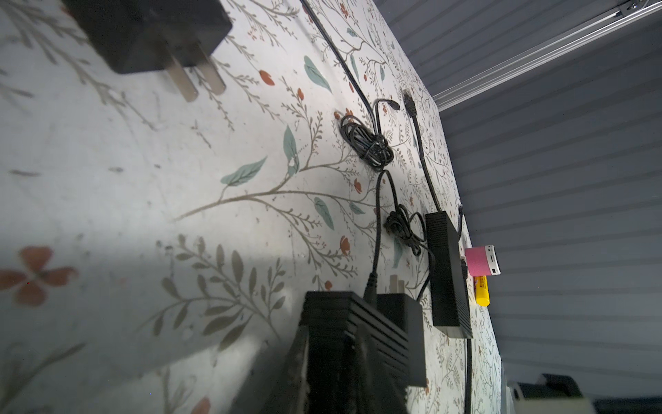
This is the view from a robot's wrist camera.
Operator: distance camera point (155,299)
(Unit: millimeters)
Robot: Roughly 69 millimeters
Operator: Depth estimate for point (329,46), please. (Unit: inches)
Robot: Roughly 8.0 inches
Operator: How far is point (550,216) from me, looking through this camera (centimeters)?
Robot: Roughly 59.6 centimeters
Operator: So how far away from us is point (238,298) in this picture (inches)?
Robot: Roughly 3.5 inches
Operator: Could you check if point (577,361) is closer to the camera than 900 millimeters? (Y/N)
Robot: Y
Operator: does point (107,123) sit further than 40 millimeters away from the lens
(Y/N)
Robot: Y
